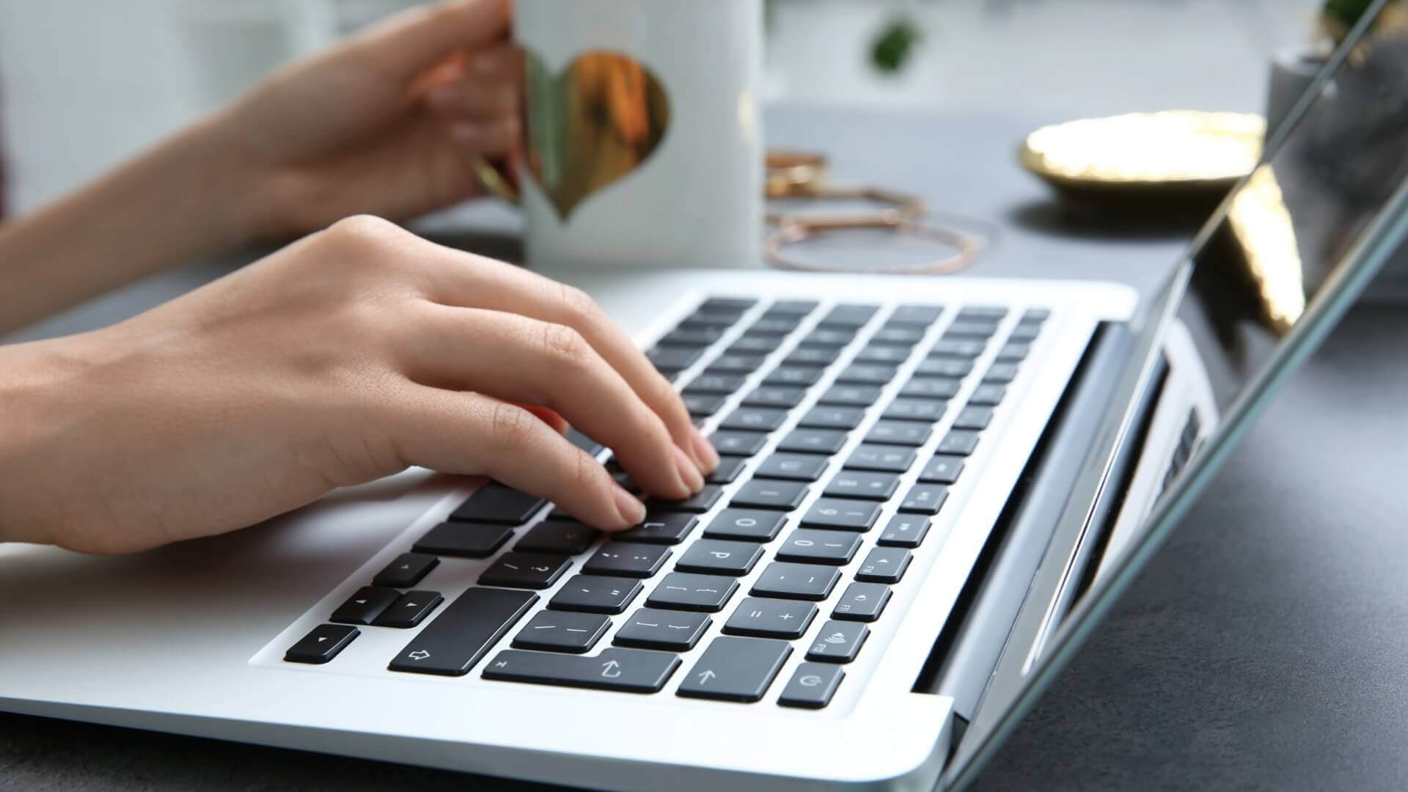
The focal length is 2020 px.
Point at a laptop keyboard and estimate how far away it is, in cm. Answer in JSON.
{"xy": [724, 529], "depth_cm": 43.9}
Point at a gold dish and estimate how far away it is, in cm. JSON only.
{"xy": [1148, 152], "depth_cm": 81.5}
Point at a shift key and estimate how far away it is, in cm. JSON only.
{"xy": [463, 631], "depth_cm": 39.8}
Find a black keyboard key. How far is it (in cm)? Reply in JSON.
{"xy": [587, 669], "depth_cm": 38.3}
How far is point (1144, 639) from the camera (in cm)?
43.1
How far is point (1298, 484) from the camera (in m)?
0.519
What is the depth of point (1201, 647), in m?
0.429
